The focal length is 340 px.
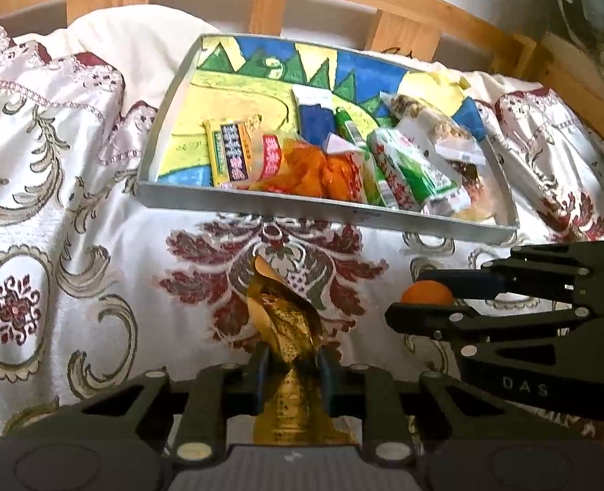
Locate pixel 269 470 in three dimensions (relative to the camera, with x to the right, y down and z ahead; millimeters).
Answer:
(-6, 41, 52)

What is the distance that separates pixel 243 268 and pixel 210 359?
0.230 ft

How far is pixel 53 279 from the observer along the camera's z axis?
0.580 ft

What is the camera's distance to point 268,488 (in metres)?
0.05

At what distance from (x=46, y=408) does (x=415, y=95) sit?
502mm

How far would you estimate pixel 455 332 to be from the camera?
145 mm

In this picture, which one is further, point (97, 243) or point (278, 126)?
point (278, 126)

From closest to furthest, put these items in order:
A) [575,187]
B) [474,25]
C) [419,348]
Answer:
[419,348], [575,187], [474,25]

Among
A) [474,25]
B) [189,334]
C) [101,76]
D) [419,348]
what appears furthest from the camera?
[474,25]

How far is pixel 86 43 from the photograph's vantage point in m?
0.28

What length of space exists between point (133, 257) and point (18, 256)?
8.7 centimetres

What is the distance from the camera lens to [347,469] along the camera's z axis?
5.2cm

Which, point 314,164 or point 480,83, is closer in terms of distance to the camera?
point 314,164

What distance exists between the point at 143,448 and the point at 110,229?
0.735 ft

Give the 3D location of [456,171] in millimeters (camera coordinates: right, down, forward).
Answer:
(131, -65, 265)

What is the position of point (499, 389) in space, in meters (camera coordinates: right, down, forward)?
(0.081, 0.057, 0.113)

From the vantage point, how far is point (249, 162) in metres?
0.29

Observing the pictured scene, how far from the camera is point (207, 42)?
1.184ft

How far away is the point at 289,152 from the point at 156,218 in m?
0.12

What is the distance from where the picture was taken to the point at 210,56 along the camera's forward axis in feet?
1.21

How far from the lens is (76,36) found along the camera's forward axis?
277mm

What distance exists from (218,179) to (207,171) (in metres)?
0.02
